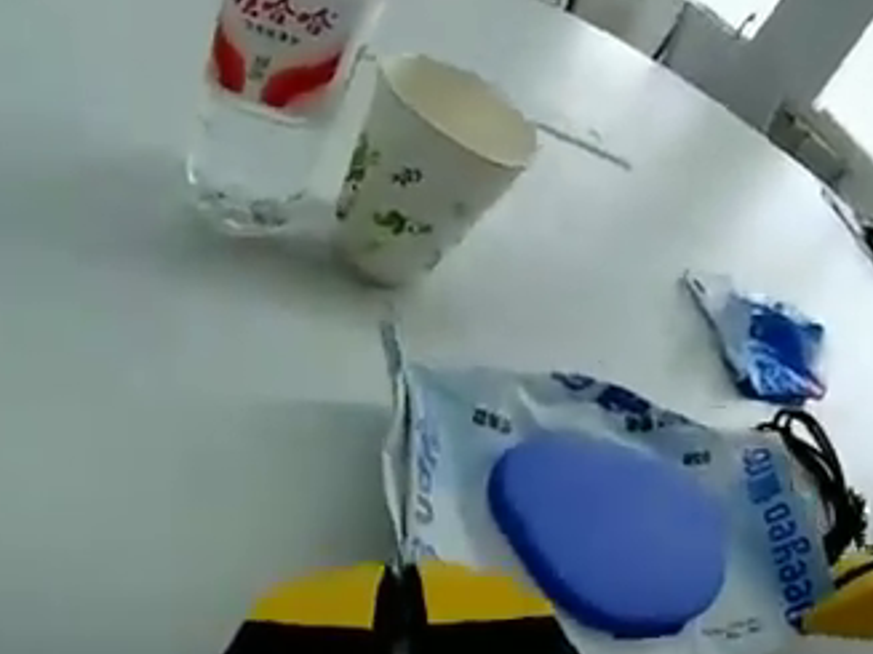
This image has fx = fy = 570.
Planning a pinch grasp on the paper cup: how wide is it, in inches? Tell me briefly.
The breadth of the paper cup is about 2.3 inches.
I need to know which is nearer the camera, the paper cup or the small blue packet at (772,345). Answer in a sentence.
In the comparison between the paper cup and the small blue packet at (772,345), the closer to the camera is the paper cup.
